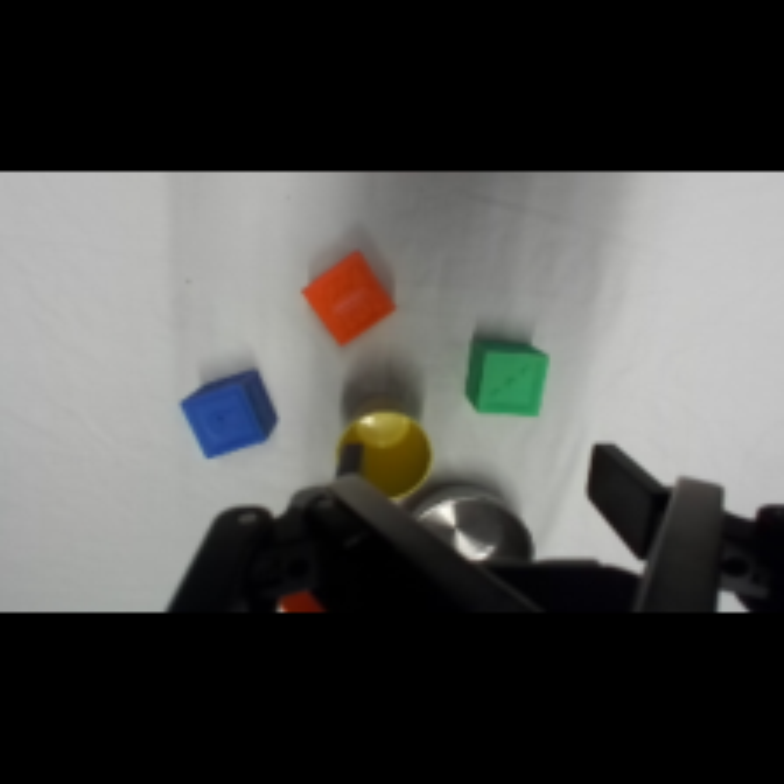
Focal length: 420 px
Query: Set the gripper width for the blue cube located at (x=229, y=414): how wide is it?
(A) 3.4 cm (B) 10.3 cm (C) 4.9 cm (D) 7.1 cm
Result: (D) 7.1 cm
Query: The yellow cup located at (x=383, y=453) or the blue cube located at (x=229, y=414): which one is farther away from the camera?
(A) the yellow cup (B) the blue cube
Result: (A) the yellow cup
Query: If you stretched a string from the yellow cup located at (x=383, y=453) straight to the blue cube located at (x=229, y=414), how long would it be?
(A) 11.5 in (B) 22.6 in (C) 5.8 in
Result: (C) 5.8 in
